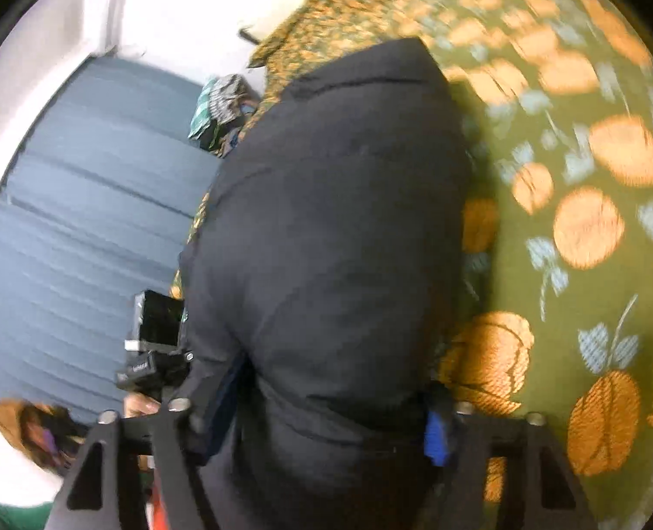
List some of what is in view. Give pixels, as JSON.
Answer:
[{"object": "blue-grey ribbed mat", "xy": [89, 199]}]

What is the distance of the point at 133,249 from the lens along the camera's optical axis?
4.764 ft

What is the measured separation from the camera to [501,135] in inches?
4.35

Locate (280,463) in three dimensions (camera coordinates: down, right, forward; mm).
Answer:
(70, -16, 74)

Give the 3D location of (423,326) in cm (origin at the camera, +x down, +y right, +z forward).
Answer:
(1.9, 3.0, 7.8)

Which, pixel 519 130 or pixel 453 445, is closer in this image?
pixel 453 445

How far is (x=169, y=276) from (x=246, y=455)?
1.860 m

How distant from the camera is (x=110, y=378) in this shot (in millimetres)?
1217

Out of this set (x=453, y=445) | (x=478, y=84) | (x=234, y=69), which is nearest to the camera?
(x=453, y=445)

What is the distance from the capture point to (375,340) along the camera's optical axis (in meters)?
0.074

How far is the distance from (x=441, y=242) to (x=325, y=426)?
7.3 centimetres

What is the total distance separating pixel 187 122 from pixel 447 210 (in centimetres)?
233.7

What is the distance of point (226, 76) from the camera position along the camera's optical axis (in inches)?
66.12

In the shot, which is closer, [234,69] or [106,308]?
[106,308]

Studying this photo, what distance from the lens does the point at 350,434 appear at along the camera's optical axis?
70 millimetres

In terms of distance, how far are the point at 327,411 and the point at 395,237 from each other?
58mm

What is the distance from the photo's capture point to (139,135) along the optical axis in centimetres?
147.9

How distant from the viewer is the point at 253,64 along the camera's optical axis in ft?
4.384
